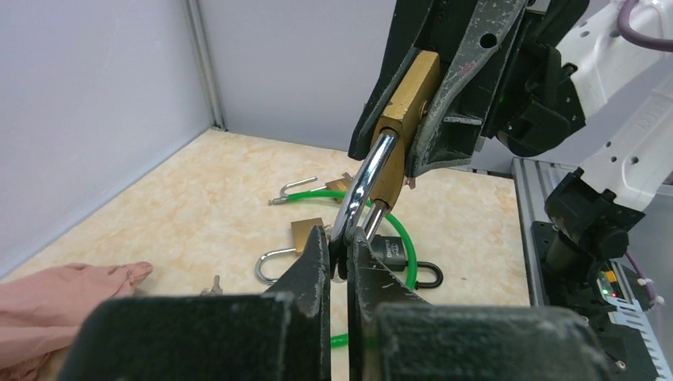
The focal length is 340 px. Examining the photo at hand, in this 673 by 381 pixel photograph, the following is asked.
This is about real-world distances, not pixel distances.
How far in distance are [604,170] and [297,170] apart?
1.643 ft

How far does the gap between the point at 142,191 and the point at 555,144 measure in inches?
26.06

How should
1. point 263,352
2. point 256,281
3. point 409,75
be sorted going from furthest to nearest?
point 256,281 → point 409,75 → point 263,352

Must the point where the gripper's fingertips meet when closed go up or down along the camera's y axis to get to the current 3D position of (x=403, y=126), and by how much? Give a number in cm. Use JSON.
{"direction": "up", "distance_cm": 4.4}

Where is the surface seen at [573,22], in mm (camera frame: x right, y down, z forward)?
(171, -124, 251)

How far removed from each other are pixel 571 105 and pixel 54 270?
1.838ft

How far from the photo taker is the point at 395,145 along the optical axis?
13.5 cm

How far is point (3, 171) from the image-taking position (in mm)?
479

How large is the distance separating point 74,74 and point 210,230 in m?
0.332

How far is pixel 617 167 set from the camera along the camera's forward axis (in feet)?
1.219

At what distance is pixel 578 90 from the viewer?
268 millimetres

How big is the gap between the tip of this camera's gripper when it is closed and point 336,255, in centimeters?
4.2

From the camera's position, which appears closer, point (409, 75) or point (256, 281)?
point (409, 75)

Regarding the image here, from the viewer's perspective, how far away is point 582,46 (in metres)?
0.276

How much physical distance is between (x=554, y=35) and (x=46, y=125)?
667mm

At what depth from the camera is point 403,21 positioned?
176 mm

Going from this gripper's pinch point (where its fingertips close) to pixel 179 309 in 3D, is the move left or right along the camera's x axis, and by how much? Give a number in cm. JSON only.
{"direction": "left", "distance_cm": 1.6}

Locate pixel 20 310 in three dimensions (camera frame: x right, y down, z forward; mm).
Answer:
(-325, 121, 343)

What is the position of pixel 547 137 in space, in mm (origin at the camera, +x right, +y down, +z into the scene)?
(163, -42, 270)

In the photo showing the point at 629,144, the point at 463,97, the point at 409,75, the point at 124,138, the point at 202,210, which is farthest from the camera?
the point at 124,138

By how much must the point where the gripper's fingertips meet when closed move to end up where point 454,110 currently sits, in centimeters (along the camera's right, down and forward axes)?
(5.8, -6.1, 2.9)

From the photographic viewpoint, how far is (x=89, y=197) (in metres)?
0.605

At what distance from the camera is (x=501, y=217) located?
1.914 feet

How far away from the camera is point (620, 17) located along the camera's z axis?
0.891 ft

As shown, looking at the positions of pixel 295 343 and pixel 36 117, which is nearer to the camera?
pixel 295 343

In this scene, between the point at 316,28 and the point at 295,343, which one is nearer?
the point at 295,343

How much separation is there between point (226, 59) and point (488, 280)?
72.1cm
